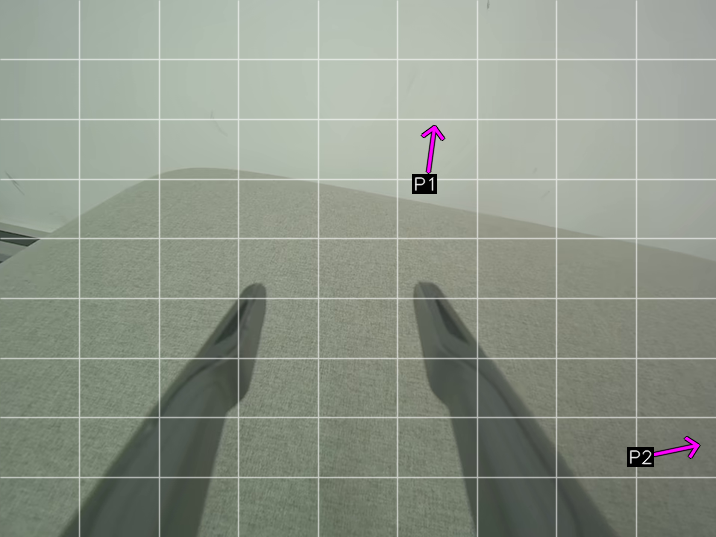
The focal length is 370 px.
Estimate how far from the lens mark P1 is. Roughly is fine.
approx. 60 centimeters

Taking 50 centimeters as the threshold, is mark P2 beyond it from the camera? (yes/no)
no

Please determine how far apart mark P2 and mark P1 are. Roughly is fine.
approx. 51 centimeters

